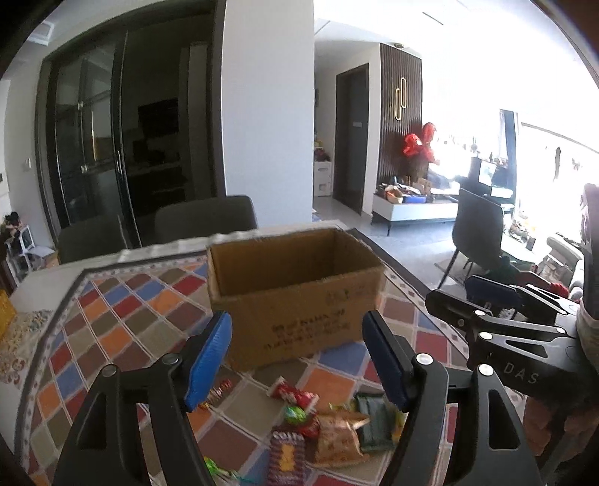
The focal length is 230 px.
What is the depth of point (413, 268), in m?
1.897
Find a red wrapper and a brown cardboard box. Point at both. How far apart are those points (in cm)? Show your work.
Red wrapper: pixel (281, 390), depth ≈ 27.5 cm
Brown cardboard box: pixel (296, 294), depth ≈ 26.4 cm
Gap in the image plane ≈ 14.1 cm
Depth gap = 27.5 − 26.4 = 1.1 cm
Straight-line distance = √(gap in the image plane² + depth gap²) = √(14.1² + 1.1²) = 14.1 cm
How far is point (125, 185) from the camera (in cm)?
122.6
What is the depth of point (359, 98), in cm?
257.5
